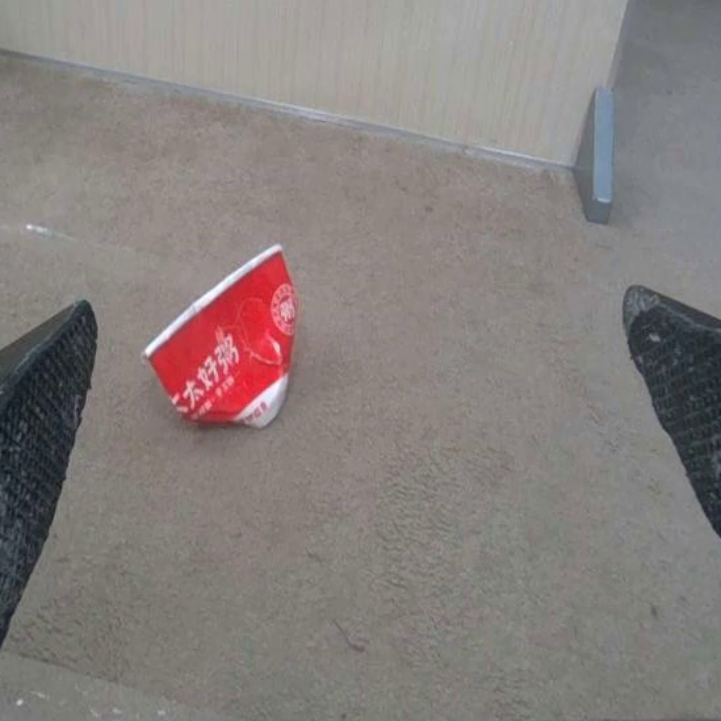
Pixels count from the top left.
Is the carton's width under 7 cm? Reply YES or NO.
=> NO
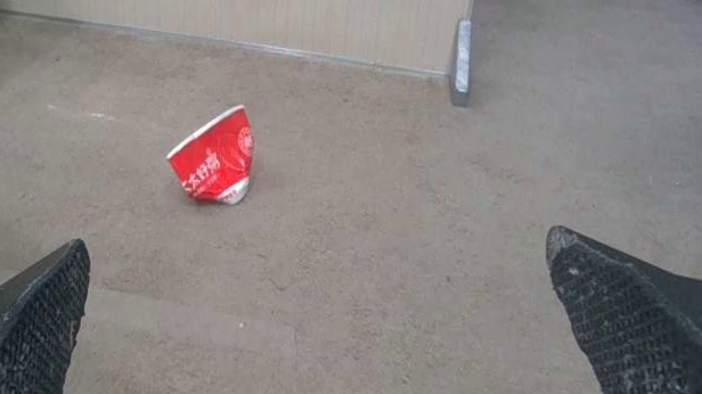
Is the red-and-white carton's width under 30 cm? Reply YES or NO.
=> YES
